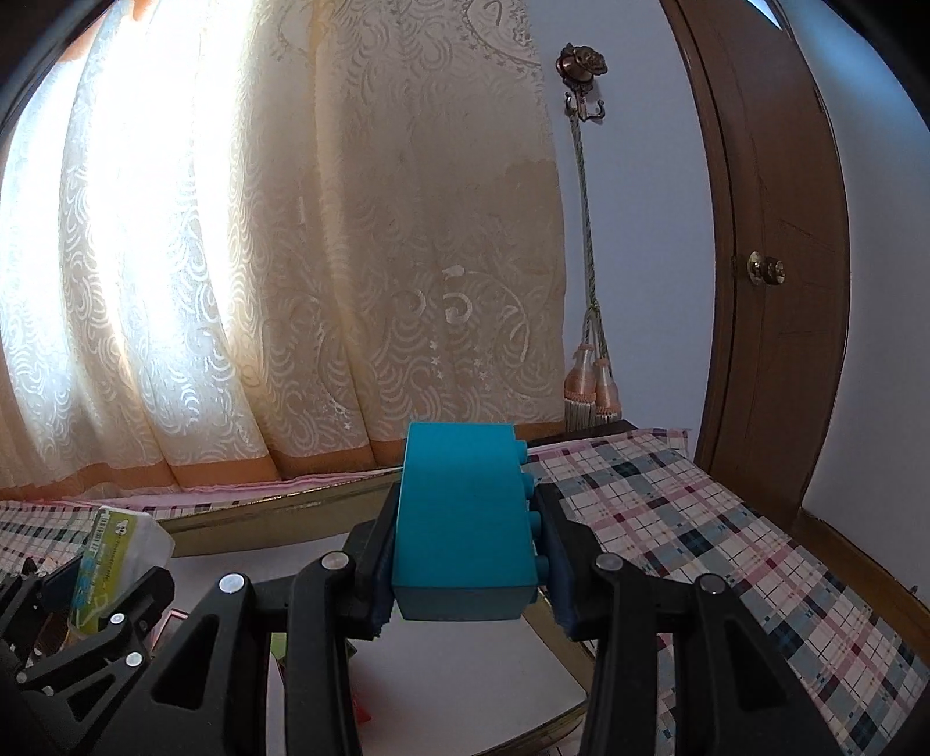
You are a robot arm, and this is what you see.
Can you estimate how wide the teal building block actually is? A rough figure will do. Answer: roughly 4 cm
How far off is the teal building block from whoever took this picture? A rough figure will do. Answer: roughly 9 cm
